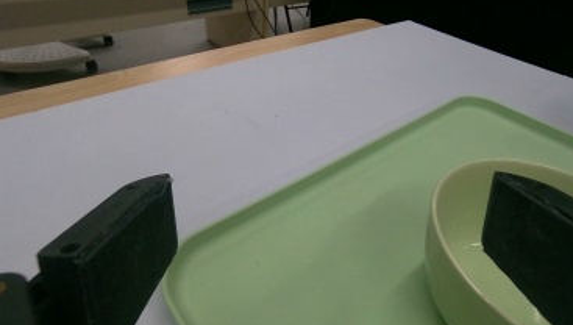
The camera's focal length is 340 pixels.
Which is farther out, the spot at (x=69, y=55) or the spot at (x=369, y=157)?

Comparing how far the spot at (x=69, y=55) and the spot at (x=369, y=157) are from the camera, the farther is the spot at (x=69, y=55).

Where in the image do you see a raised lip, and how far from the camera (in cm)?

(x=228, y=221), 21.8 cm

